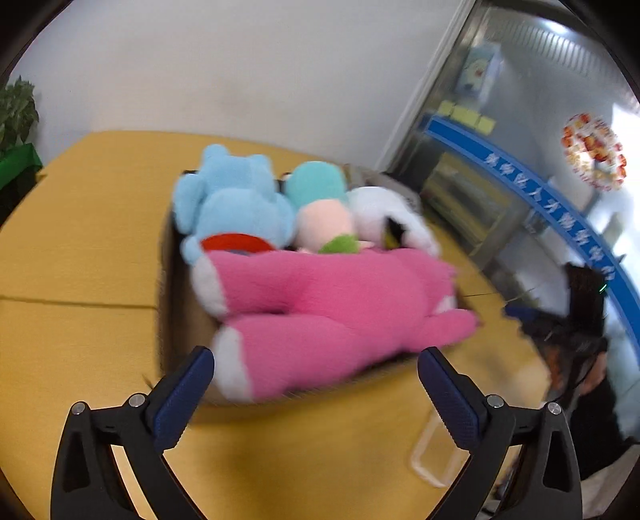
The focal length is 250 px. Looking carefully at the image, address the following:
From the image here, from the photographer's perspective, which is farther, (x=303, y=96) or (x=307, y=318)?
(x=303, y=96)

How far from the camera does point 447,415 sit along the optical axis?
0.072 meters

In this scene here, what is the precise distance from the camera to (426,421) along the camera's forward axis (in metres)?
0.272

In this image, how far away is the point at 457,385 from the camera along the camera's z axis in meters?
0.073

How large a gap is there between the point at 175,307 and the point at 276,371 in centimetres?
16.7

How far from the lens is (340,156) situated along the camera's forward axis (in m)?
1.041

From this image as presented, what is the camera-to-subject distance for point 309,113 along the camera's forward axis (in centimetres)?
84.5

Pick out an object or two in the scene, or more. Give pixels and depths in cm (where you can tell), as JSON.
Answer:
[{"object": "big pink plush", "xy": [320, 312], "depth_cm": 23.7}, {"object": "white plush", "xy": [384, 212], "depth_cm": 39.1}, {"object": "light blue plush", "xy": [236, 208], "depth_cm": 28.4}, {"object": "cardboard box", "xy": [168, 288]}]

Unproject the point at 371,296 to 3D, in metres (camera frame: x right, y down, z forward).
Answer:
(0.059, 0.024, 0.258)

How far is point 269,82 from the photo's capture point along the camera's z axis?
70.1cm

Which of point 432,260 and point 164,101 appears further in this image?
point 164,101

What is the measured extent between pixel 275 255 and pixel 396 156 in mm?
1129

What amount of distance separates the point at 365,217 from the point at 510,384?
19.87 inches

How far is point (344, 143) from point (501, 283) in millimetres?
890

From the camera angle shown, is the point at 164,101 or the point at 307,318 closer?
the point at 307,318

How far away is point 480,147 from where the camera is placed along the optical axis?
77.0 centimetres

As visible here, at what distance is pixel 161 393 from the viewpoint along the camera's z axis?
68 millimetres

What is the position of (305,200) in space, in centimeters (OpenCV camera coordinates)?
(-1.6, -11.4, 36.9)
